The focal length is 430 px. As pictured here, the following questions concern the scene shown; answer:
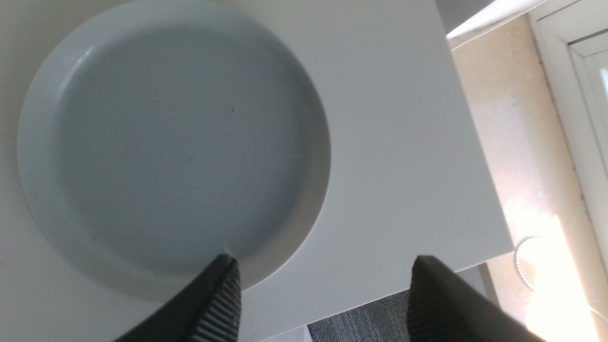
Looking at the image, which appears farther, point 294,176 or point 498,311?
point 294,176

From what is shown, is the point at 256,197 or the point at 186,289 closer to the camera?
the point at 186,289

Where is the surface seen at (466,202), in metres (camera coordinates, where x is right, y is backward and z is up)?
(0.103, -0.274, -0.021)

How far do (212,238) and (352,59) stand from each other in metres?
0.14

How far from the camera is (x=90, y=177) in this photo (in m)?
0.27

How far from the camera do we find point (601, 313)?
52.7 centimetres

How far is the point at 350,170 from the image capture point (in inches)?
10.93

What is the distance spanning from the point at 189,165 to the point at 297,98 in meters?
0.08

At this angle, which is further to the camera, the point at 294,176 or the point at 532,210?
the point at 532,210

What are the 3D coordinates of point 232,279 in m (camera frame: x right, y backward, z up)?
(-0.018, -0.106, -0.027)

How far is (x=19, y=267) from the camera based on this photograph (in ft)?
0.87

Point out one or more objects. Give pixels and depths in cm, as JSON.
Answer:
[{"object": "grey-blue bowl", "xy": [176, 142], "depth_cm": 27.5}]

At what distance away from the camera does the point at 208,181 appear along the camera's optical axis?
0.888 ft

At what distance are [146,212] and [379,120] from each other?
157 mm

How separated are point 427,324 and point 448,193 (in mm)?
183

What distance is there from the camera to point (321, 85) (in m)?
0.28

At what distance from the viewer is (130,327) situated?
0.27m

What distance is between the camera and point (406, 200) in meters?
0.27
